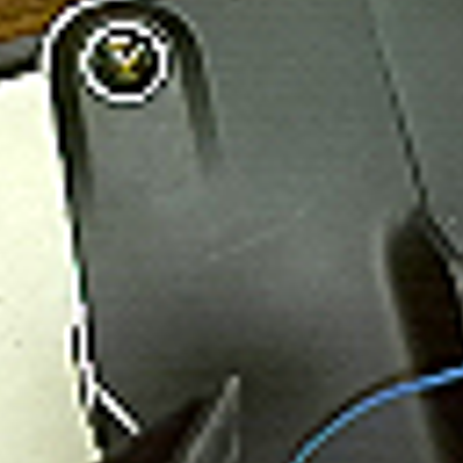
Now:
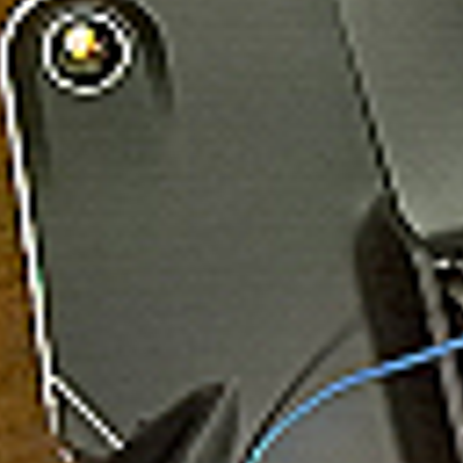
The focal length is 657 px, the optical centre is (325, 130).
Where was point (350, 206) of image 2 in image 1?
[387, 218]
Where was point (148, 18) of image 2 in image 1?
[184, 27]
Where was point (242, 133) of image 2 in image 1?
[279, 144]
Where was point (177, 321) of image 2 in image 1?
[215, 330]
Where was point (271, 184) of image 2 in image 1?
[308, 194]
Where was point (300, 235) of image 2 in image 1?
[336, 245]
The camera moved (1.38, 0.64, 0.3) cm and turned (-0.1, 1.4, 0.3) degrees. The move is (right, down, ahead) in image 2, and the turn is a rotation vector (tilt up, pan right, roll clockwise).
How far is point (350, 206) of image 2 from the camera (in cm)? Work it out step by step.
Match in image 1: (387, 218)
Lens distortion: small
Corrected for the turn = (387, 218) rotated by (0.1, -1.4, -0.3) degrees = (371, 216)
Shift in x = 371 - 350 = 21 px
Pixels from centre = 371 - 325 = 46 px
Depth = (focal length * move right - pixels from centre * move ahead) / shift = (657 * 1.38 - 46 * 0.3) / 21 = (906.66 - 13.8) / 21 = 892.86 / 21 = 42.5 cm
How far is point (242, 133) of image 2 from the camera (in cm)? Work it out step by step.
Match in image 1: (279, 144)
Lens distortion: small
Corrected for the turn = (279, 144) rotated by (0.1, -1.4, -0.3) degrees = (263, 143)
Shift in x = 263 - 242 = 21 px
Pixels from centre = 263 - 325 = -62 px
Depth = (focal length * move right - pixels from centre * move ahead) / shift = (657 * 1.38 - (-62) * 0.3) / 21 = (906.66 - (-18.6)) / 21 = 925.26 / 21 = 44.1 cm
